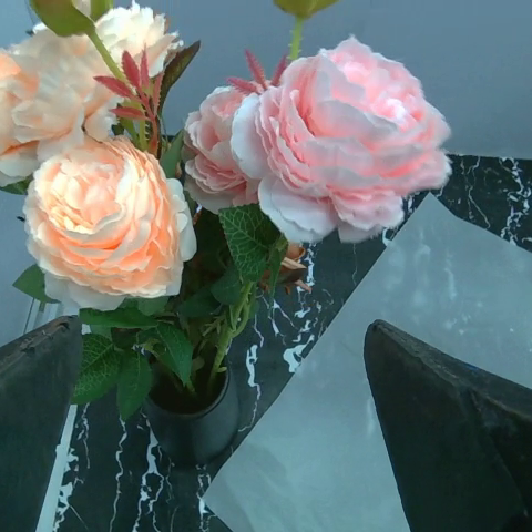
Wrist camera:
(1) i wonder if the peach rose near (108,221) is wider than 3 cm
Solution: yep
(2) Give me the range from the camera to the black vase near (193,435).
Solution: 41.0 cm
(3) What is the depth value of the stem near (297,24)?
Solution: 17.7 cm
